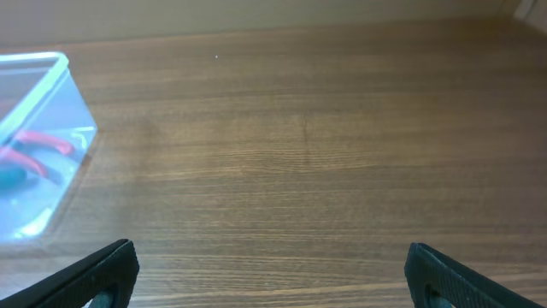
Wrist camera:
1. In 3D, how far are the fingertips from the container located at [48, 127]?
Approximately 30.9 centimeters
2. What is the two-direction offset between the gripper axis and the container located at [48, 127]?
23.5 centimeters left / 2.4 centimeters down
